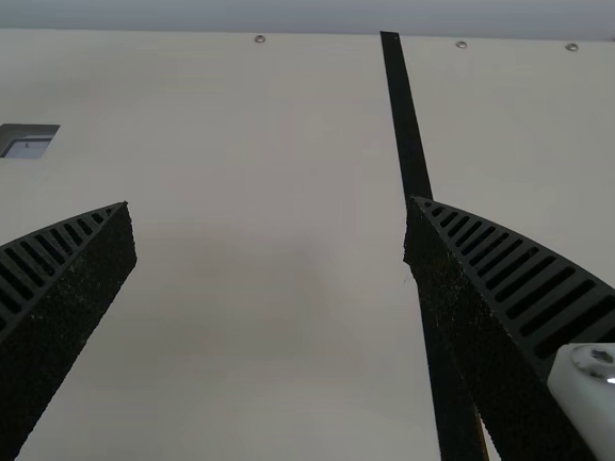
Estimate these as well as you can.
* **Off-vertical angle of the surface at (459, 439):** 90 degrees
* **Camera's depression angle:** 53 degrees
